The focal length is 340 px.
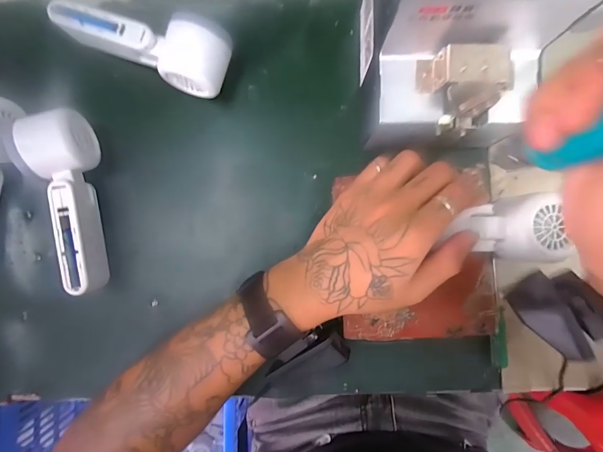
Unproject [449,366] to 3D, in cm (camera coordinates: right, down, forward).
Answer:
(14.4, 13.6, 32.7)

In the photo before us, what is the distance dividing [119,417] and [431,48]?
0.366 meters

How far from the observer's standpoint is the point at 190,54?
297 millimetres

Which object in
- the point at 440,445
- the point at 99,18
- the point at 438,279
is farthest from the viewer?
the point at 440,445

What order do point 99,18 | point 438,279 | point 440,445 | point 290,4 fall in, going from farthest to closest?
point 440,445 > point 290,4 > point 99,18 > point 438,279

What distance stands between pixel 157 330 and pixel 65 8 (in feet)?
1.012

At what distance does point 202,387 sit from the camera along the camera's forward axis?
0.256 m

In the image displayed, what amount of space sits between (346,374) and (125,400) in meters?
0.190

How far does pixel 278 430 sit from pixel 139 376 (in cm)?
26.0

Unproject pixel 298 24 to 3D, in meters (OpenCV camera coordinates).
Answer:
(-0.003, -0.205, 0.340)

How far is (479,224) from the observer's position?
273 millimetres

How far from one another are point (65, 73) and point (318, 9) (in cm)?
26.0

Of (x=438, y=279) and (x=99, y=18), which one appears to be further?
(x=99, y=18)

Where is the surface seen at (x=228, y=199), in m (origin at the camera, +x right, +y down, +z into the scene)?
(-0.077, -0.028, 0.352)

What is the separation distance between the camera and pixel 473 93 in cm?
24.5

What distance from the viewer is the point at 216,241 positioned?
352 mm

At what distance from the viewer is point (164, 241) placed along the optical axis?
0.336 meters

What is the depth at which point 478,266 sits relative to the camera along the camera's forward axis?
29.0 centimetres

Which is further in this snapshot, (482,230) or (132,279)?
(132,279)

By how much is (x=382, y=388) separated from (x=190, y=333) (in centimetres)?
19.1

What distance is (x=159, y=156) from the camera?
1.075 ft

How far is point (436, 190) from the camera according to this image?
24.1 cm
